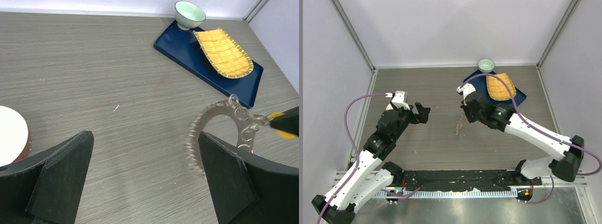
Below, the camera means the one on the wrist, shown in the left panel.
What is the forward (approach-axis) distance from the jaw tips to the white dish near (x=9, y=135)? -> Around 8.1 centimetres to go.
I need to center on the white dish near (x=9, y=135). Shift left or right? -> For the white dish near (x=9, y=135), it's left.
